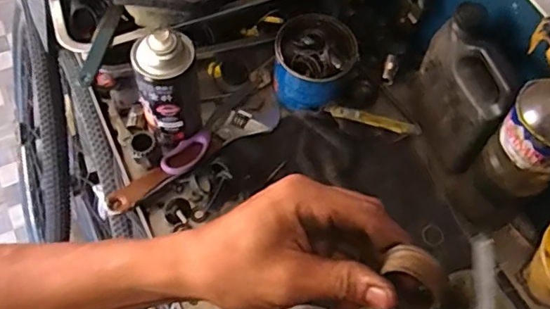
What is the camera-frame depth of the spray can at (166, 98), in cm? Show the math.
Opposite edges: (155, 29), (181, 141)
Real size across the line of sight ≈ 12.6 cm
Size in pixels = √((181 − 155)² + (141 − 29)²) = 115 px
Focal length ≈ 550 px
Depth = focal length × real size ÷ size in pixels = 550 × 12.6 ÷ 115 = 60.3 cm
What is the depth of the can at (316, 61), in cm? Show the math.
Opposite edges: (315, 13), (315, 110)
Real size across the line of sight ≈ 12.6 cm
Size in pixels = 110 − 13 = 97 px
Depth = focal length × real size ÷ size in pixels = 550 × 12.6 ÷ 97 = 71.4 cm
